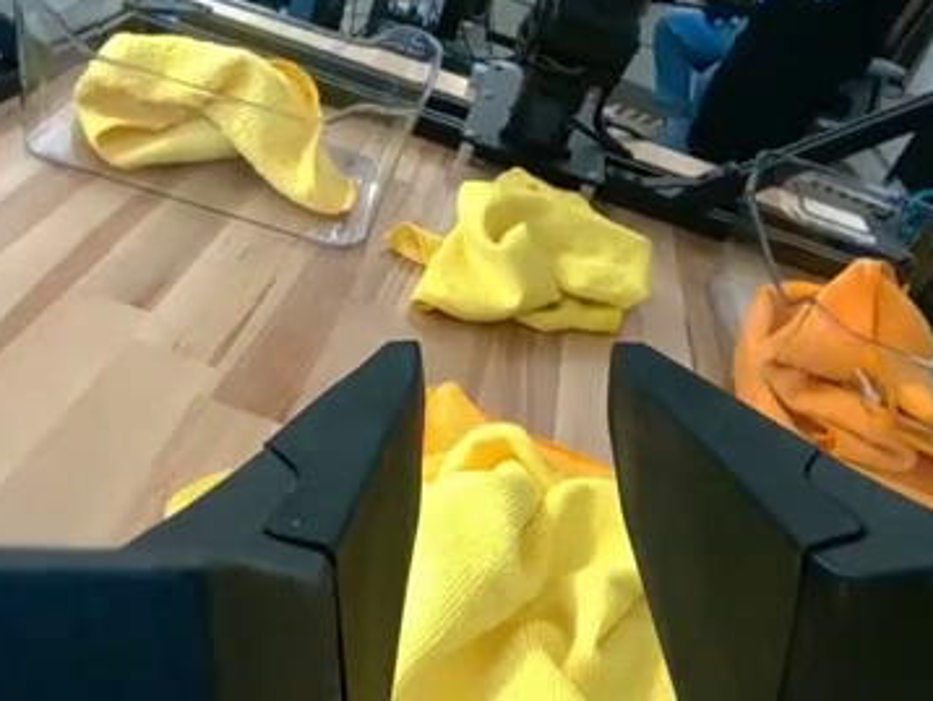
With the gripper as reference, the orange microfiber towel near (x=835, y=340) sits to the right.
The along-axis distance from the fingertips to the orange microfiber towel near (x=835, y=340) works out to 31.3 centimetres.
The TCP must translate sideways to align with the yellow towel near (x=186, y=100), by 17.0 centimetres left.
